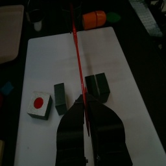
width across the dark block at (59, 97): 18 mm
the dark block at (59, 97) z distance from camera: 186 mm
